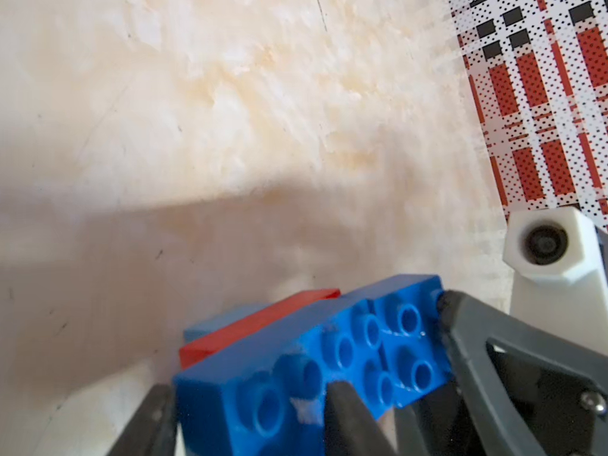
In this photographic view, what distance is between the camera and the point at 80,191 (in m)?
0.121

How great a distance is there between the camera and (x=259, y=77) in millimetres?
203

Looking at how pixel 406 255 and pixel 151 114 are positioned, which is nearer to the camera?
pixel 151 114

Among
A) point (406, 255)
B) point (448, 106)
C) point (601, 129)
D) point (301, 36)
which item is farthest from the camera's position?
point (601, 129)

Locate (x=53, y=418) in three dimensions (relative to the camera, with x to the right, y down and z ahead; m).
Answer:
(-0.069, 0.049, 0.109)

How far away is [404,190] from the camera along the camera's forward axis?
0.320 metres

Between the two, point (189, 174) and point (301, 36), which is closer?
point (189, 174)

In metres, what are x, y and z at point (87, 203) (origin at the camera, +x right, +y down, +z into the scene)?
(-0.070, -0.007, 0.122)

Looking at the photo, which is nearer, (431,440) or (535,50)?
(431,440)

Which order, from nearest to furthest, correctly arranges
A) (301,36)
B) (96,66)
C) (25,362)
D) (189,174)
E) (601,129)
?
(25,362)
(96,66)
(189,174)
(301,36)
(601,129)

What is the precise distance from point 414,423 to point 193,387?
11.0cm

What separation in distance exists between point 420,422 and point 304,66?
18.0 centimetres

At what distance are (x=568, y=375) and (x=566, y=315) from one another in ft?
0.183

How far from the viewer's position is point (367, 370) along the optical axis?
12.4 centimetres

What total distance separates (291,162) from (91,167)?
0.110 m

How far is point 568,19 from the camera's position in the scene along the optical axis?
537mm

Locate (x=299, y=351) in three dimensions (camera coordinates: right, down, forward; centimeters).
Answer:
(-0.2, 2.8, 10.3)

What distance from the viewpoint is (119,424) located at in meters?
0.124

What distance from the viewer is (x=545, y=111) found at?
0.568 m

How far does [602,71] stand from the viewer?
0.530 meters

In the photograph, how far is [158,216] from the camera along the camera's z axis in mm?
143

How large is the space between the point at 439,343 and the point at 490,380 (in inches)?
0.64

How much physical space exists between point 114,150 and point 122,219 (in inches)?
0.91
